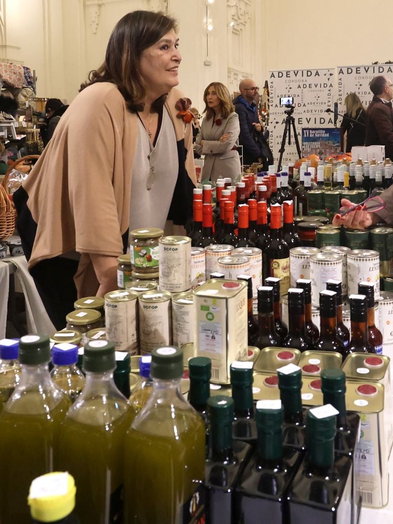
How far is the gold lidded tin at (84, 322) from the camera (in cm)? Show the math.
Endpoints: (65, 320), (103, 320)
Physical size: about 8.8 cm
Size in the image = 103 - 65 = 38 px
Focal length: about 610 px
Distance = focal length * physical size / size in the image = 610 * 8.8 / 38 = 141.3 cm
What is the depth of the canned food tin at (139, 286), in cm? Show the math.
Endpoints: (124, 287), (157, 287)
Physical size: about 8.5 cm
Size in the image = 157 - 124 = 33 px
Distance = focal length * physical size / size in the image = 610 * 8.5 / 33 = 157.1 cm
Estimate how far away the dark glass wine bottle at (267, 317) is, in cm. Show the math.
Endpoints: (267, 286), (266, 347)
Physical size: about 14.9 cm
Size in the image = sqrt((267 - 266)^2 + (347 - 286)^2) = 61 px
Distance = focal length * physical size / size in the image = 610 * 14.9 / 61 = 149.0 cm
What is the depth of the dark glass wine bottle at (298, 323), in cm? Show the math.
Endpoints: (302, 289), (296, 349)
Physical size: about 14.2 cm
Size in the image = sqrt((302 - 296)^2 + (349 - 289)^2) = 60 px
Distance = focal length * physical size / size in the image = 610 * 14.2 / 60 = 144.4 cm
